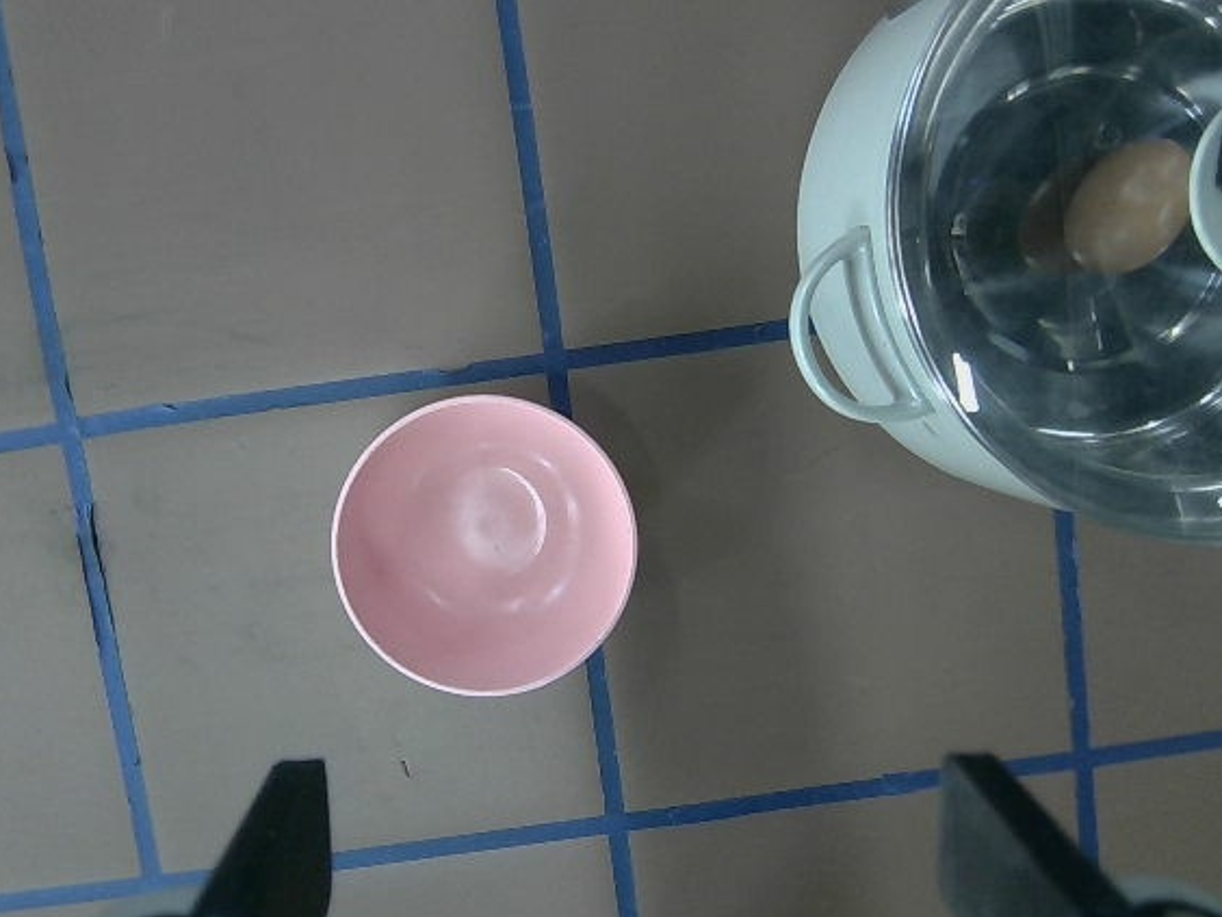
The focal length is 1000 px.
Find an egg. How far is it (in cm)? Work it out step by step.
Pixel: (1129, 209)
Edges: (1127, 144), (1127, 272)
Apparent size = 272 - 144 = 128 px
True size ≈ 5.2 cm
Distance = focal length × true size / apparent size = 1000 × 5.2 / 128 = 40.6 cm
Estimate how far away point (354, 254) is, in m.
0.479
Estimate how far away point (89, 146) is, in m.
0.473
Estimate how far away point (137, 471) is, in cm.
49.0
